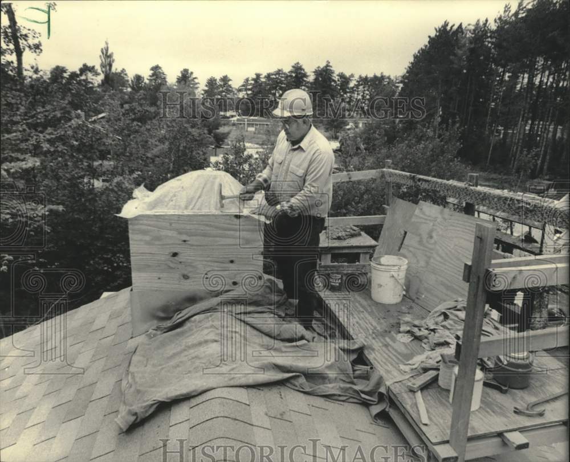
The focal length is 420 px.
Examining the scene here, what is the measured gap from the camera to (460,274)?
400 centimetres

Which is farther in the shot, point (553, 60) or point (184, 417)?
point (553, 60)

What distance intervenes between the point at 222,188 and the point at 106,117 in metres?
7.59

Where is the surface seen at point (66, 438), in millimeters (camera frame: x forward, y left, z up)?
(2682, 1388, -1325)

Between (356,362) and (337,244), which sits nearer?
(356,362)

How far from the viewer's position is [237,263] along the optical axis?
12.1 ft

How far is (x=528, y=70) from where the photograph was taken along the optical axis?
2589 centimetres

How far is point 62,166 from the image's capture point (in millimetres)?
8938

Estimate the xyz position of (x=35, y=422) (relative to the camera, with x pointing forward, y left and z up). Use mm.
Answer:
(2969, 1762, -1354)

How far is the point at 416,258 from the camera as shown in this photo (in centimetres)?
459

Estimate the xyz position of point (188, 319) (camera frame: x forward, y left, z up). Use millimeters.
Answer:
(3473, 792, -733)

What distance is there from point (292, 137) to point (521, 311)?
241cm

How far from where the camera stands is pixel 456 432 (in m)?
2.39

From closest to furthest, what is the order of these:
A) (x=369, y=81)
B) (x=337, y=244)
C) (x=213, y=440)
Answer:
(x=213, y=440) → (x=337, y=244) → (x=369, y=81)

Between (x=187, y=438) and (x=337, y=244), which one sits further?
(x=337, y=244)

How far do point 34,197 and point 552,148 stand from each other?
2737 centimetres

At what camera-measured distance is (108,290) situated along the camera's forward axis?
9367 millimetres

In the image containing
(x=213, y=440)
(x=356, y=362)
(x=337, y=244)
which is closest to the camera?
(x=213, y=440)

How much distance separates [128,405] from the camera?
262 cm

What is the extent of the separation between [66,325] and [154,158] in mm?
6548

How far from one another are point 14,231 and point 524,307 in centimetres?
885

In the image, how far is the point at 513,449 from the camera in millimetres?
2506

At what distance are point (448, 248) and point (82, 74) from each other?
9.25 m
